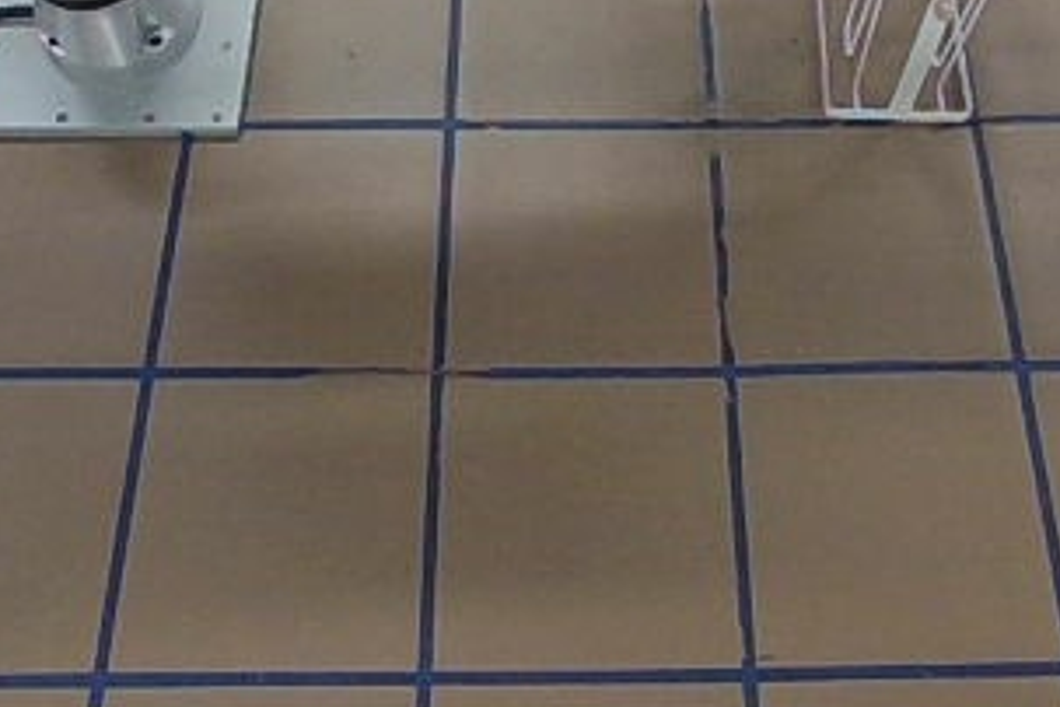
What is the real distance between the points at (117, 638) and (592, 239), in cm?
48.8
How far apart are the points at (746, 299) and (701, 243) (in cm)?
6.4
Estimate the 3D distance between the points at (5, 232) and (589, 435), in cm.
54.0
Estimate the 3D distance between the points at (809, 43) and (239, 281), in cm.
56.5
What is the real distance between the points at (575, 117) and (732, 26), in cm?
18.1
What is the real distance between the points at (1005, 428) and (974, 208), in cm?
20.2
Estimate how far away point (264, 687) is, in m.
0.944
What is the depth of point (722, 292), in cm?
109.4
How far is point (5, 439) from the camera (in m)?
1.036
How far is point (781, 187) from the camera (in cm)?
114.8
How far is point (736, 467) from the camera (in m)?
1.024
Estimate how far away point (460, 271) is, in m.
1.109
